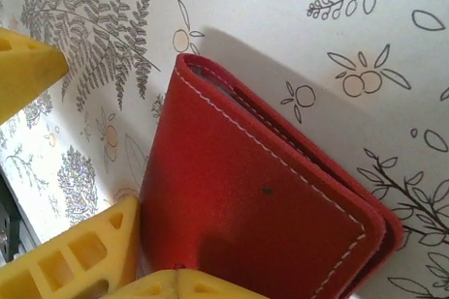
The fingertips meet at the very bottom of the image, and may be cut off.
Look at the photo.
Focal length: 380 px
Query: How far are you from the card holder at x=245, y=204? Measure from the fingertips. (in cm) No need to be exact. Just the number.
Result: 3
